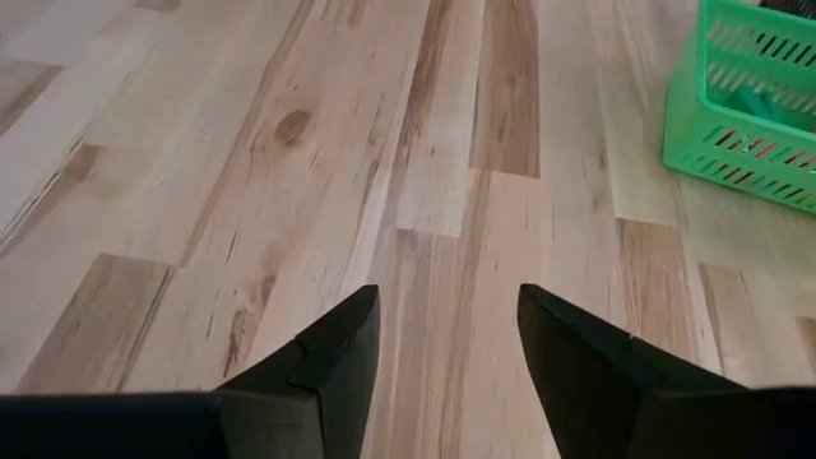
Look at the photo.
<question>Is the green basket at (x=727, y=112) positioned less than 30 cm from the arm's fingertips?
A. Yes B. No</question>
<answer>A</answer>
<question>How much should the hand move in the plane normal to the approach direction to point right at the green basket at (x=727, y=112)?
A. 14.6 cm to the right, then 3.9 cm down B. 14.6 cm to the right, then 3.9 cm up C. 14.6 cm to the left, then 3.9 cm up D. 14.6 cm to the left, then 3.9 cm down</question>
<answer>B</answer>
